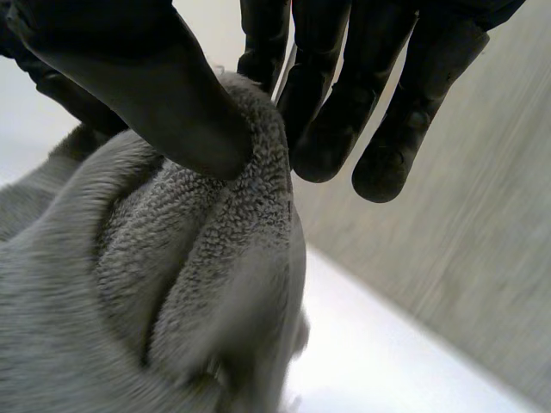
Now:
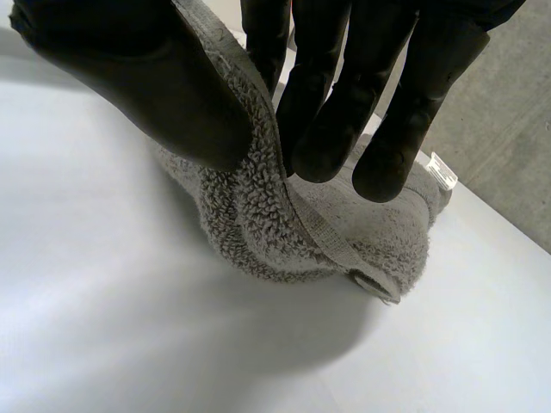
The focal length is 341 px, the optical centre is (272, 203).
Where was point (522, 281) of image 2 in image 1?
out of view
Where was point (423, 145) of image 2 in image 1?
[369, 286]
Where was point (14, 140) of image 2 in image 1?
out of view
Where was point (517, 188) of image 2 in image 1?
[456, 322]
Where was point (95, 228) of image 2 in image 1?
out of view
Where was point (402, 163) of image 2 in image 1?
on the gripper
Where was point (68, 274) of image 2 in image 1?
out of view
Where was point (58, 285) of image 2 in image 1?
out of view
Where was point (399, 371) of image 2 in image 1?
out of view
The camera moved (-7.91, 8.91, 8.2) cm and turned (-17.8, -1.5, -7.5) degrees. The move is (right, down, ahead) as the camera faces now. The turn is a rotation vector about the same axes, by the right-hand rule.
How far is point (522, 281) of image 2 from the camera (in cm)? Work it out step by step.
Match in image 1: out of view, so can't triangulate
Depth by eye ≈ 39.6 cm
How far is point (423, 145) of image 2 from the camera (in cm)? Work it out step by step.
Match in image 1: (369, 286)
Lens distortion: small
With the camera's turn undone = (369, 286) rotated by (17.8, 1.5, 7.5) degrees = (371, 191)
Disparity in x = 371 − 423 = -52 px
Pixels from centre = 371 − 272 = 99 px
Depth = (focal length × move right − pixels from centre × move ahead) / disparity = (341 × (-7.91) − 99 × 8.2) / (-52) = (-2697.31 − 811.8) / (-52) = -3509.11 / (-52) = 67.5 cm
